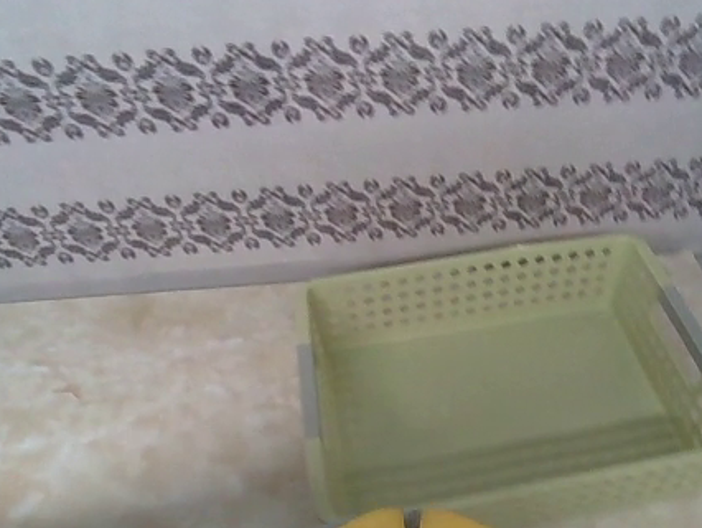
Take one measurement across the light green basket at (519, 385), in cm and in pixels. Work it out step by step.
Actual size ≈ 21.6 cm
Edge pixels: (499, 249), (543, 518)
Size in the image = sqrt((543 - 499)^2 + (518 - 249)^2) = 273 px
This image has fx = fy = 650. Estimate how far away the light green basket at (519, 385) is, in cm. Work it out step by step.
Depth = focal length * actual size / size in the image = 650 * 21.6 / 273 = 51.4 cm
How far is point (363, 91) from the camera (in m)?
0.52
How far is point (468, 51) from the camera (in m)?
0.50
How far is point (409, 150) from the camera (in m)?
0.56
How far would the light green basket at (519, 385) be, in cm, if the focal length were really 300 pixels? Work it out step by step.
Depth = focal length * actual size / size in the image = 300 * 21.6 / 273 = 23.7 cm
